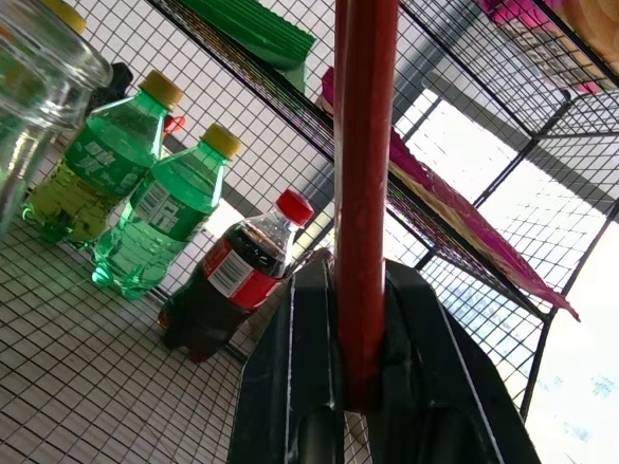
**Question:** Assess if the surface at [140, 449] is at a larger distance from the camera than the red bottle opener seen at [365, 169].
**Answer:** yes

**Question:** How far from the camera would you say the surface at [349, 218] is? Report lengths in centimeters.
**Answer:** I'd estimate 6.4 cm.

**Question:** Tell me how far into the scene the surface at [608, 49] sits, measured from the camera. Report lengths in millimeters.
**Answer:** Around 224 mm.

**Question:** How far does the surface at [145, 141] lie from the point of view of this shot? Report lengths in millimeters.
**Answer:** The depth is 320 mm.

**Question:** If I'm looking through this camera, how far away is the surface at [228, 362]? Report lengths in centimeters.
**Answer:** I'd estimate 37.0 cm.

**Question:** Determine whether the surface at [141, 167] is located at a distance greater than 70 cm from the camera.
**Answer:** no

